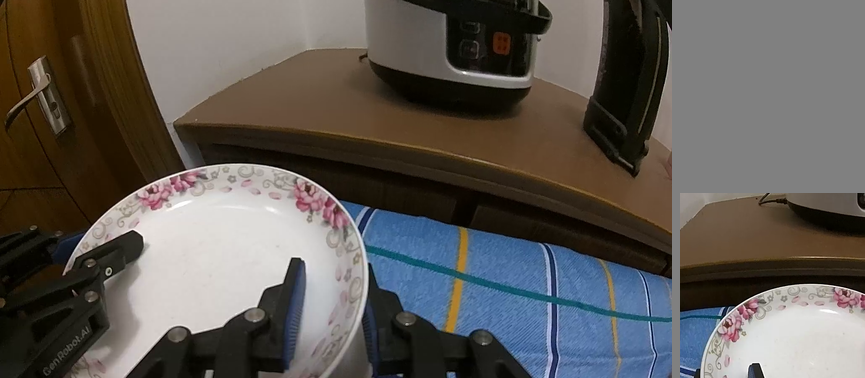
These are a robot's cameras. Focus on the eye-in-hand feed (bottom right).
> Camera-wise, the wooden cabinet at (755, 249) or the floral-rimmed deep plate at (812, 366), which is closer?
the floral-rimmed deep plate
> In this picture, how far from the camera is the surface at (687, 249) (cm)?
around 27.9 centimeters
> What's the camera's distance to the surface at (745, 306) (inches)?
around 6.3 inches
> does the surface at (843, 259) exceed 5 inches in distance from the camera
yes
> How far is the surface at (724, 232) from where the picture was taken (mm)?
around 317 millimeters
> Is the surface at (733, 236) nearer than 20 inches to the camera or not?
yes
